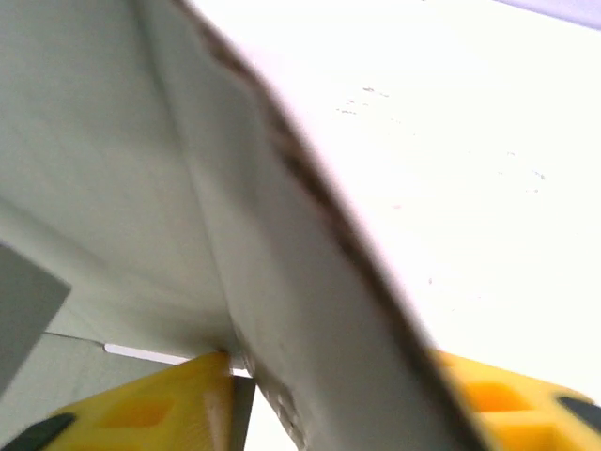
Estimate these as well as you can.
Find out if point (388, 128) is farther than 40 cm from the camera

nope

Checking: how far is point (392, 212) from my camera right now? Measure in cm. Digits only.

25.9

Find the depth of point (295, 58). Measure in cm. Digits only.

29.3

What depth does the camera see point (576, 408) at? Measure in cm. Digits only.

6.0

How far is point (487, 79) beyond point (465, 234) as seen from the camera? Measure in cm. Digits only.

4.8

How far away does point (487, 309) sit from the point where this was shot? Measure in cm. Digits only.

24.4

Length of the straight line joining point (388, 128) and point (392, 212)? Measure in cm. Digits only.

6.9

